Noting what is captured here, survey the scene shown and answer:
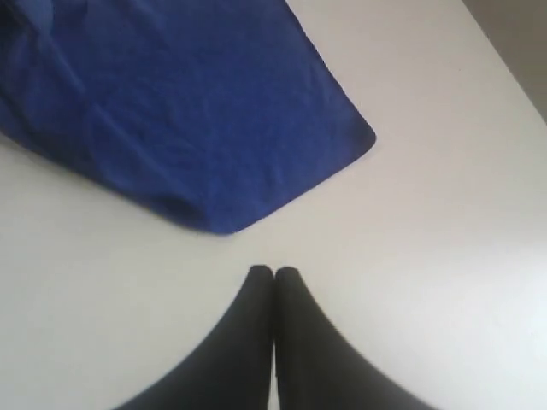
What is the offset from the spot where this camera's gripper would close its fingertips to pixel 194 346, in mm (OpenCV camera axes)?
(-68, 108, 252)

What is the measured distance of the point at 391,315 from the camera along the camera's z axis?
44.3 cm

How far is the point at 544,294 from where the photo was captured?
20.30 inches

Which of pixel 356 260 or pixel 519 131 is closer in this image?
pixel 356 260

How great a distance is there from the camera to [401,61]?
0.534 meters

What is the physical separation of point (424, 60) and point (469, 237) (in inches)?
9.12

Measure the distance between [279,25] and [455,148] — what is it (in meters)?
0.262

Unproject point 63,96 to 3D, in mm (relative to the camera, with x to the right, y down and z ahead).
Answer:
(-187, -81, 380)

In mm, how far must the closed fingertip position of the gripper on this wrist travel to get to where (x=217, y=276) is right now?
283

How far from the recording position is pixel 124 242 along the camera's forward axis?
0.375m

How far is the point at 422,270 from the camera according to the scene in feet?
1.538

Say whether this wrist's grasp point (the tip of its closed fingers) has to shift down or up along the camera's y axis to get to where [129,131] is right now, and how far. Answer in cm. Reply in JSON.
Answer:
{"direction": "up", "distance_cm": 8.4}

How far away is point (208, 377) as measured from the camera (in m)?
0.066

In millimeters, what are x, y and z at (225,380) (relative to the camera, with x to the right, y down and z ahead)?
(-7, 30, 65)

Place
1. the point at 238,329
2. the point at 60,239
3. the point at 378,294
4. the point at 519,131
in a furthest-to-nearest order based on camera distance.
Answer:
the point at 519,131, the point at 378,294, the point at 60,239, the point at 238,329

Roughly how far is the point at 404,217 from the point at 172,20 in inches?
12.95

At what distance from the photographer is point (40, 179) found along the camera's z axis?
1.201 feet

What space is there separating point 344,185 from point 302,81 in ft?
0.413

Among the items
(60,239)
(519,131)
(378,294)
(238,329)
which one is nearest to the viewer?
(238,329)

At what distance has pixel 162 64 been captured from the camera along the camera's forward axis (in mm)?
420

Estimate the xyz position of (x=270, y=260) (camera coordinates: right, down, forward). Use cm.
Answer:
(-0.2, 7.2, 41.4)

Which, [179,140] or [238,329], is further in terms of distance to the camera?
[179,140]

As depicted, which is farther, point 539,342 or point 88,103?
point 539,342

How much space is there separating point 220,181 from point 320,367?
0.346 m

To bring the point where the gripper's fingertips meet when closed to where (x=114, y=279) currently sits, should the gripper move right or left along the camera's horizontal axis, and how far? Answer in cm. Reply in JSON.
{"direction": "left", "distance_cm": 13.6}

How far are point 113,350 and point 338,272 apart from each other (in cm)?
22.2

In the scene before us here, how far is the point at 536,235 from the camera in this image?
53.6 cm
